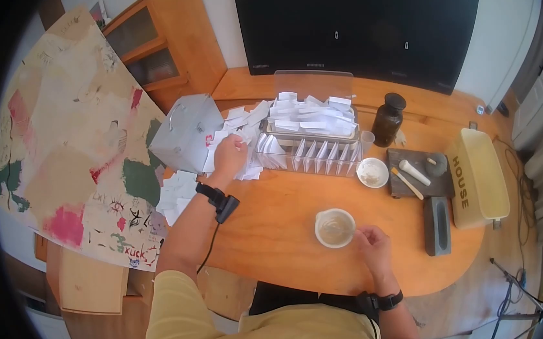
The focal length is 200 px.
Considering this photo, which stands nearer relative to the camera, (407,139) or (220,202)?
(220,202)

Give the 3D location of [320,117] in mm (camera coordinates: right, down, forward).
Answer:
(124, -133, 485)

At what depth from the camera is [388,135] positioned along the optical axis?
49.3 centimetres

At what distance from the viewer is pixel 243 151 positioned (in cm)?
47.3

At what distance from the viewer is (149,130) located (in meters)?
1.08

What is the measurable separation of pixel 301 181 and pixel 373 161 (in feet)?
0.72

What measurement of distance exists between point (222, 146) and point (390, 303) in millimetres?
510

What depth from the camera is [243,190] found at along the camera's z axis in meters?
0.57

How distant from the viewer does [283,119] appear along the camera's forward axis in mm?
535

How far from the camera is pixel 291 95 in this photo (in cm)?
58.5

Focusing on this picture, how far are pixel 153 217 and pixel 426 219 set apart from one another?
1409mm

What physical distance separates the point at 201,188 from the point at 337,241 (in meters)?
0.35

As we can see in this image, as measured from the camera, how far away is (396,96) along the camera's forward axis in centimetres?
42.3

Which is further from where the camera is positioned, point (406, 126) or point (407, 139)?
point (406, 126)

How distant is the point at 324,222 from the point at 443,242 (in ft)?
1.10

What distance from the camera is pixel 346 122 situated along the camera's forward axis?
496mm

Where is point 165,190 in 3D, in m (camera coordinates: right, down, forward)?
(-0.368, 0.070, 0.617)

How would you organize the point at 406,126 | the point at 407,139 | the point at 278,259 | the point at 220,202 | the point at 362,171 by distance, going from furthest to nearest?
1. the point at 406,126
2. the point at 407,139
3. the point at 362,171
4. the point at 278,259
5. the point at 220,202

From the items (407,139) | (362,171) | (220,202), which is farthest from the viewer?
(407,139)

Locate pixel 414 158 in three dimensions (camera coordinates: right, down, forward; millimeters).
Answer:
(414, -33, 473)

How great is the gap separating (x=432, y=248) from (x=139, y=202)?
140.8 centimetres

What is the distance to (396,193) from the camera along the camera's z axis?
0.45 metres
